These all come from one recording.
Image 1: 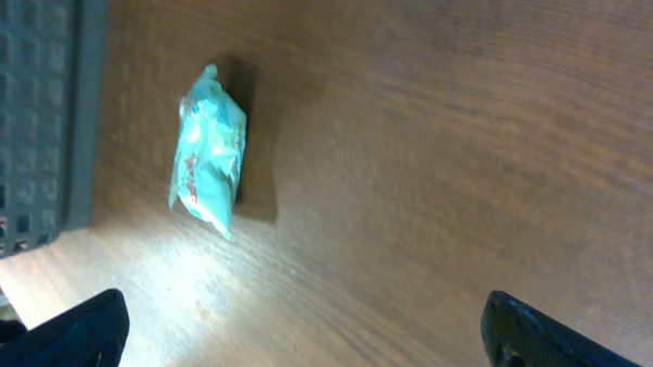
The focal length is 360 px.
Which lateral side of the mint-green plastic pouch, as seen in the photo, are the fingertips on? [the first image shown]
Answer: right
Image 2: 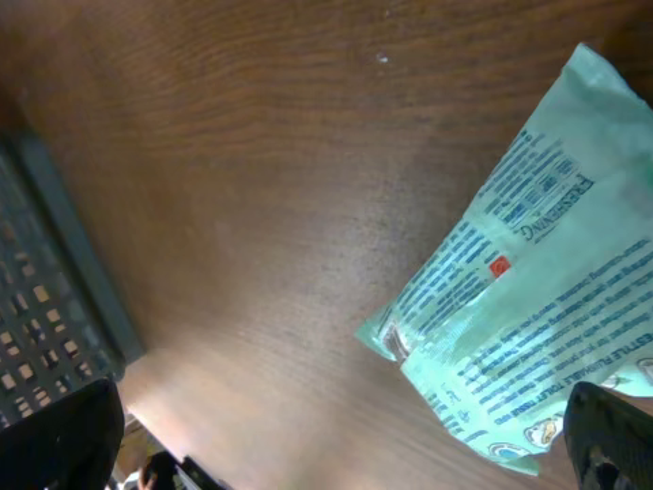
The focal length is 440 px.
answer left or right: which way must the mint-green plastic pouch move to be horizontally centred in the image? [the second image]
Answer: left
